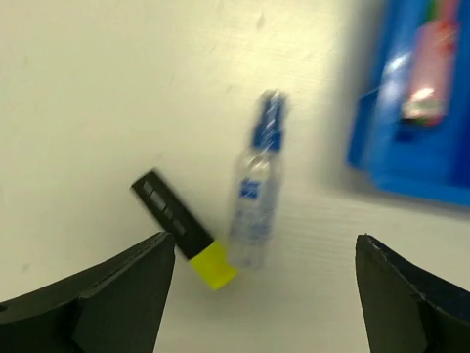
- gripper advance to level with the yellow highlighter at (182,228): 8.6 centimeters
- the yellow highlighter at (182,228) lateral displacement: 6.7 centimeters to the left
